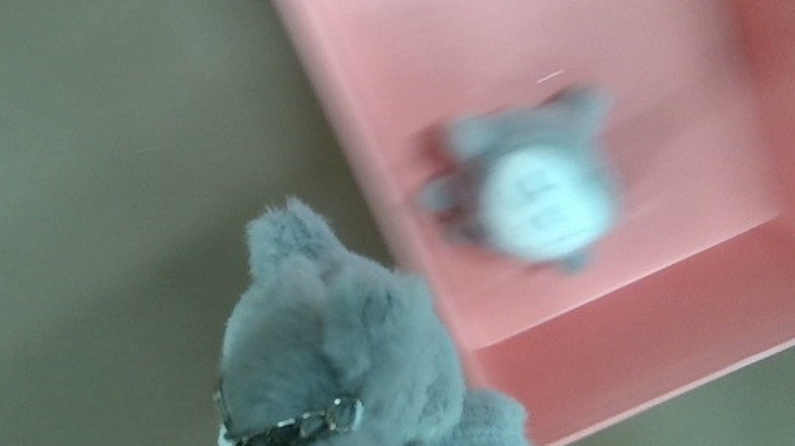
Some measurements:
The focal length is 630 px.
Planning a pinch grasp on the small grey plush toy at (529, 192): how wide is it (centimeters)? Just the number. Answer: 11.1
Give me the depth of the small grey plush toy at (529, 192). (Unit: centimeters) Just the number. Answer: 32.1
